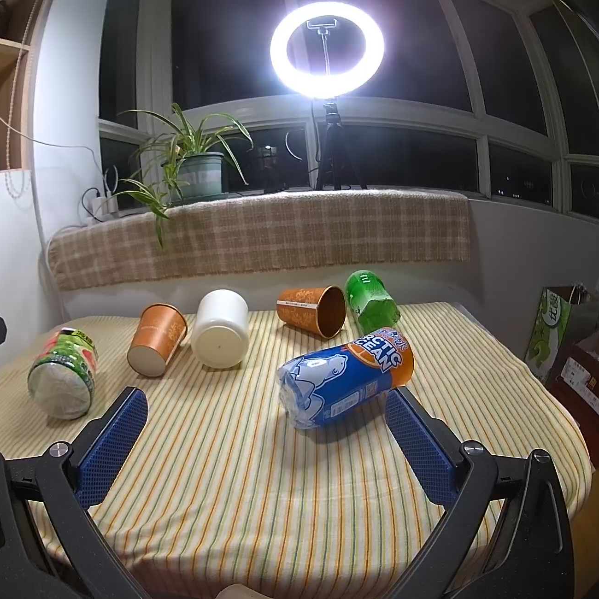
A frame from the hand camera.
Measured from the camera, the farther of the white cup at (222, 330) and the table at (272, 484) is the white cup.
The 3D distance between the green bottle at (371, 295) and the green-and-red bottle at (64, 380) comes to 394 millimetres.
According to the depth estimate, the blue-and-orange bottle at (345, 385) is 220 millimetres from the camera.
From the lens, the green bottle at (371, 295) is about 370 millimetres away.
